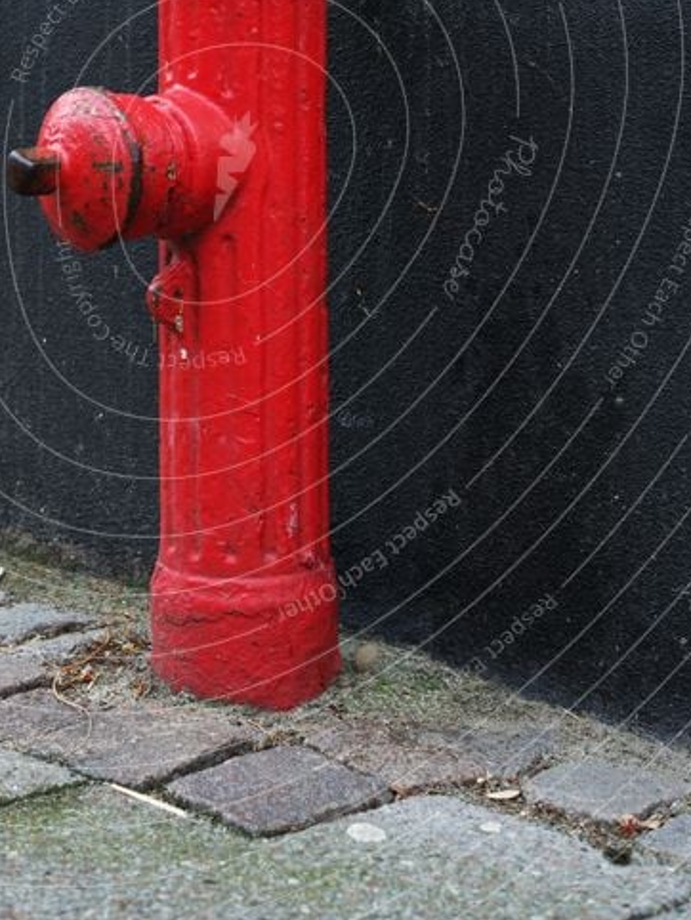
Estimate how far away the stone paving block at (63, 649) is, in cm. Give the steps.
Edge pixels: (17, 652), (108, 635)
Real span ≈ 13.6 cm
Span in the image = sqrt((108 - 17)^2 + (652 - 635)^2) = 93 px
Focal length ≈ 1820 px
Distance = focal length * real span / span in the image = 1820 * 13.6 / 93 = 266.2 cm
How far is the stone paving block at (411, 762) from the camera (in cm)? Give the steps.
Edge pixels: (304, 743), (548, 759)
Real span ≈ 30.2 cm
Span in the image = sqrt((548 - 304)^2 + (759 - 743)^2) = 245 px
Distance = focal length * real span / span in the image = 1820 * 30.2 / 245 = 224.3 cm
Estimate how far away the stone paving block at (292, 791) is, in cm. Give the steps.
Edge pixels: (168, 789), (389, 797)
Real span ≈ 25.5 cm
Span in the image = sqrt((389 - 168)^2 + (797 - 789)^2) = 221 px
Distance = focal length * real span / span in the image = 1820 * 25.5 / 221 = 210.0 cm
